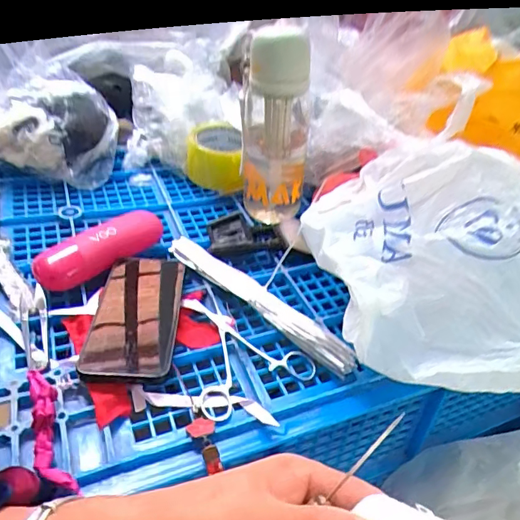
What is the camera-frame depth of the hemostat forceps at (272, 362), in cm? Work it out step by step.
Opposite edges: (182, 301), (314, 376)
Actual span parallel to the image plane ≈ 15.0 cm
Span in pixels = √((314 − 182)² + (376 − 301)²) = 152 px
Focal length ≈ 470 px
Depth = focal length × actual span ÷ span in pixels = 470 × 15.0 ÷ 152 = 46.4 cm
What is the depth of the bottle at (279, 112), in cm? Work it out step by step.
Opposite edges: (277, 25), (272, 224)
Actual span parallel to the image plane ≈ 25.8 cm
Span in pixels = √((277 − 272)² + (224 − 25)²) = 199 px
Depth = focal length × actual span ÷ span in pixels = 470 × 25.8 ÷ 199 = 60.9 cm
